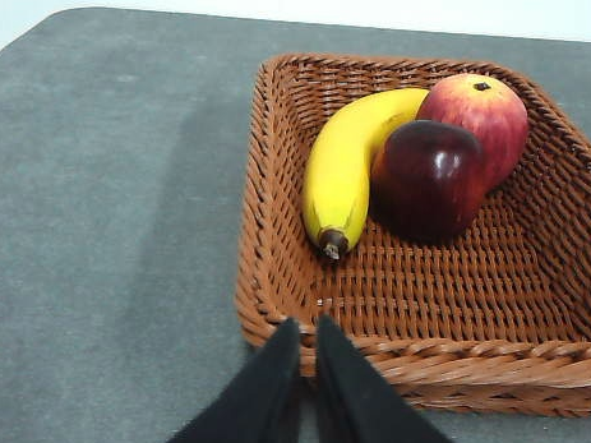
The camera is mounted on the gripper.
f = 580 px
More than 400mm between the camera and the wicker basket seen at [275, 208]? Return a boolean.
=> false
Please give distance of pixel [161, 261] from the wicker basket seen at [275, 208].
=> 8.8cm
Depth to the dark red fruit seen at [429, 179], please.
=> 30.1cm
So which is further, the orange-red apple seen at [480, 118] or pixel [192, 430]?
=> the orange-red apple seen at [480, 118]
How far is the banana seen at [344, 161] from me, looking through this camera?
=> 32.4cm
